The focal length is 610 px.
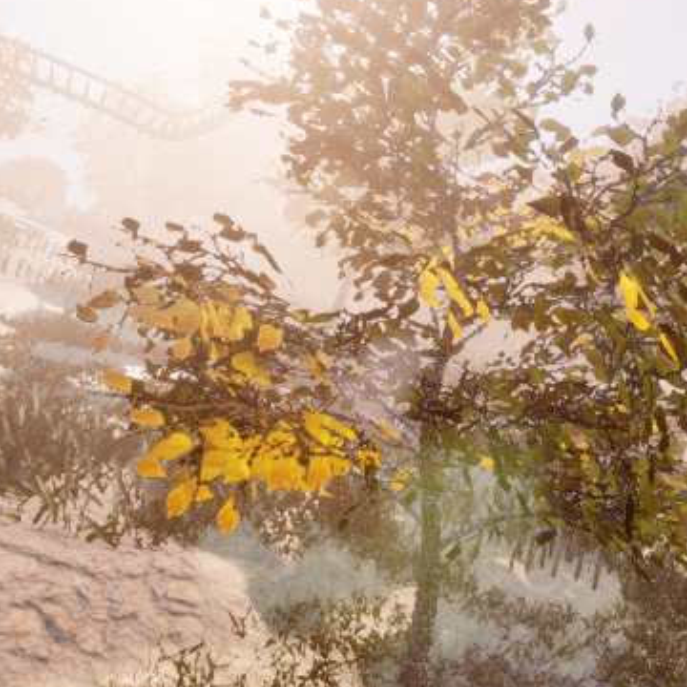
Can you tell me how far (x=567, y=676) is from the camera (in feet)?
26.8

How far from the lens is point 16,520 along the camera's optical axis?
8636 millimetres

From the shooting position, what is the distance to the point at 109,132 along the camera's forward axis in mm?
63116

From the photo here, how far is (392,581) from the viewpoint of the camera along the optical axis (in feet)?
33.6

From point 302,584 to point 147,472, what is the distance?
6495 millimetres

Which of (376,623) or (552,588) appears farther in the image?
(552,588)

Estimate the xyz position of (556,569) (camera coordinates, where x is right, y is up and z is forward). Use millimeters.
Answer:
(3982, -4107, 11896)

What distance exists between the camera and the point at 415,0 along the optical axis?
443 centimetres

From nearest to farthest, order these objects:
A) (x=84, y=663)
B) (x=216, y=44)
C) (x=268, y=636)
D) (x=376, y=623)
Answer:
(x=84, y=663) → (x=268, y=636) → (x=376, y=623) → (x=216, y=44)

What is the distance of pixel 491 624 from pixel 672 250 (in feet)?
26.0

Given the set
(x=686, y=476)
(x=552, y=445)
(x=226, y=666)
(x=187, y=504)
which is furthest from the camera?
(x=226, y=666)

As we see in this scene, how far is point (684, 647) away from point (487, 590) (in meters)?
3.07

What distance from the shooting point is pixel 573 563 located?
13.0 meters

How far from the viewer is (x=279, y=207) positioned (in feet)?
255

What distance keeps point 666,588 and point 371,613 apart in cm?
652

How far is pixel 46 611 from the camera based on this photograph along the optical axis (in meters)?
7.37

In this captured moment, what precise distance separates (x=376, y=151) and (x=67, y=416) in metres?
9.15

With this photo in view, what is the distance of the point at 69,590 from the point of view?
25.7 feet

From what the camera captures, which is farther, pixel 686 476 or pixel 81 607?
pixel 81 607

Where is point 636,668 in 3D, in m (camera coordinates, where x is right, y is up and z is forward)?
(4.05, -4.40, 8.94)

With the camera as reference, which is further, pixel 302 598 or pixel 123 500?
pixel 123 500

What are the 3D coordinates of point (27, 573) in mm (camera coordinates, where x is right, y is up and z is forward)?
(-3837, -2723, 7859)

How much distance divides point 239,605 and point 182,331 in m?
5.58
